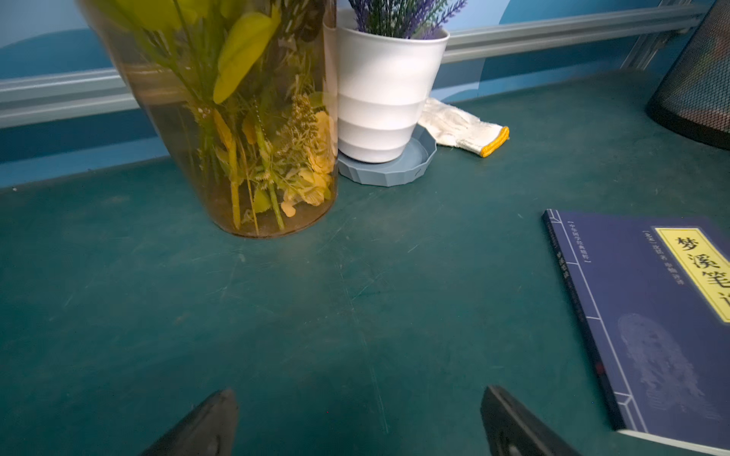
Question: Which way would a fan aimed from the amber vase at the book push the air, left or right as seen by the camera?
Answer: right

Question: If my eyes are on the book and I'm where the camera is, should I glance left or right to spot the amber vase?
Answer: left

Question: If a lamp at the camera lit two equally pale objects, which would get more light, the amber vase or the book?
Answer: the amber vase

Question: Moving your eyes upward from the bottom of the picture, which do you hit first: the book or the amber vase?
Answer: the book

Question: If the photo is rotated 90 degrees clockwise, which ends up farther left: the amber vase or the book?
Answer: the book

